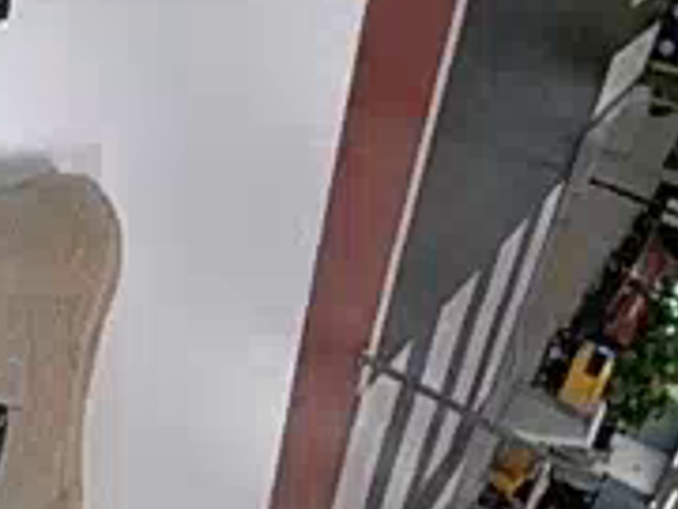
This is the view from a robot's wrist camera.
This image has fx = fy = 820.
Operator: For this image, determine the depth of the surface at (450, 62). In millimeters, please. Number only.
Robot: 3283
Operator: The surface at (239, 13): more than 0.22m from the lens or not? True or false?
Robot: true
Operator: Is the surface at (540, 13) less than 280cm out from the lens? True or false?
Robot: false
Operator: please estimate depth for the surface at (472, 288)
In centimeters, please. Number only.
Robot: 523.7
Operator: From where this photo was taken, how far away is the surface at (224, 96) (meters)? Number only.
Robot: 0.403
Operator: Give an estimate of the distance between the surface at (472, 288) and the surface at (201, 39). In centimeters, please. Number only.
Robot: 496.1
